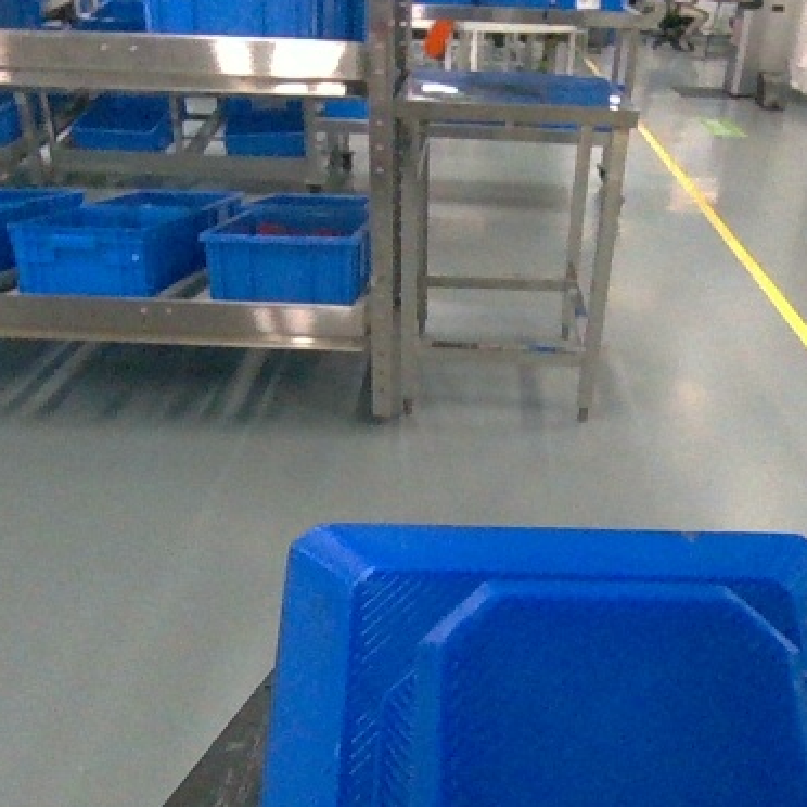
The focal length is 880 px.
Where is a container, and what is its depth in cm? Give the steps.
Location: (278, 252)
Edges: (207, 252), (365, 252)
Size in the image = 365 − 207 = 158 px
Actual size ≈ 35.4 cm
Depth = focal length × actual size ÷ size in the image = 880 × 35.4 ÷ 158 = 197.2 cm
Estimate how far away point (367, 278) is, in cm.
215.9
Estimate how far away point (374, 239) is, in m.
2.028
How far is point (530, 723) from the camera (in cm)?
6.5
